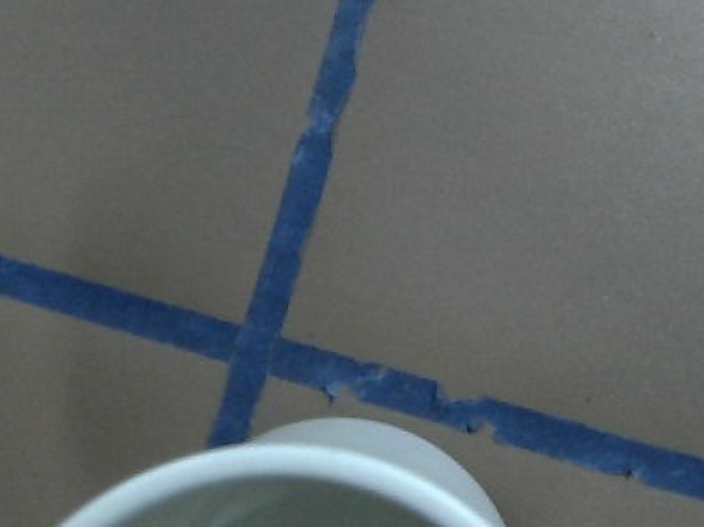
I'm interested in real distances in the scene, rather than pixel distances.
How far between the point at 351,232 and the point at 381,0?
0.203 ft

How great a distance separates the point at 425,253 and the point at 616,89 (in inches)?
2.58

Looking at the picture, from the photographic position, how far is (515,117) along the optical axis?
20.7 cm

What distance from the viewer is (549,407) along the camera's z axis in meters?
0.200

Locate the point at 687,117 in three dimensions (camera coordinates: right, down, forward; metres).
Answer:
(0.086, -0.037, 0.202)

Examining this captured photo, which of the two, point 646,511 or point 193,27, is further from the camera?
point 193,27

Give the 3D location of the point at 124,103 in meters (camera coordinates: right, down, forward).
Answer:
(-0.059, -0.042, 0.217)

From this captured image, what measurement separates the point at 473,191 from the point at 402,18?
50 mm

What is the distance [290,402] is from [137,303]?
4.6 centimetres

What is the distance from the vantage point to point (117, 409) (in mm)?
211

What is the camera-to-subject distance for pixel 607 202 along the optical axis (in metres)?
0.202

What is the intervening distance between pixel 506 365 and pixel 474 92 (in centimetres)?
7.0

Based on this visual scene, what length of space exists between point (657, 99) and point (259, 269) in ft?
0.364

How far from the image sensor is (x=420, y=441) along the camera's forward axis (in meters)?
0.201

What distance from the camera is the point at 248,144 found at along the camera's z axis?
8.39 inches

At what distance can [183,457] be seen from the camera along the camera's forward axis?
0.208m

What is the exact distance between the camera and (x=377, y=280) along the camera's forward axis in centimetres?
20.7

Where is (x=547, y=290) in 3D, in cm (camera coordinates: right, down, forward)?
(4.9, 0.7, 20.2)

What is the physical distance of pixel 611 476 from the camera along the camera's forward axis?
0.197m
